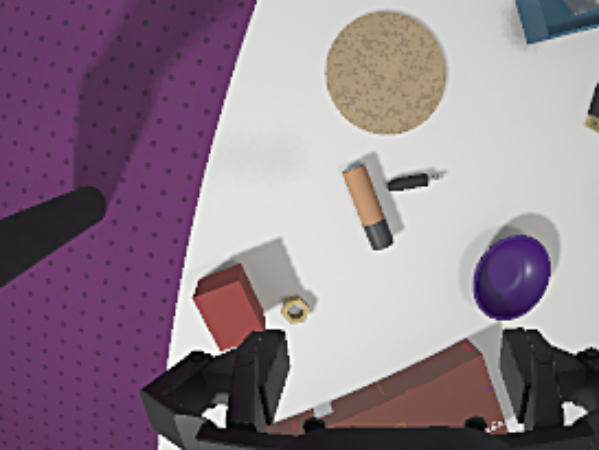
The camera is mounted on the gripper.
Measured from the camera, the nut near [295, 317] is 36 centimetres away.
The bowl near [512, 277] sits 37 centimetres from the camera.
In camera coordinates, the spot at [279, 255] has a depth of 35 centimetres.
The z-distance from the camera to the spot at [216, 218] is 34 centimetres.
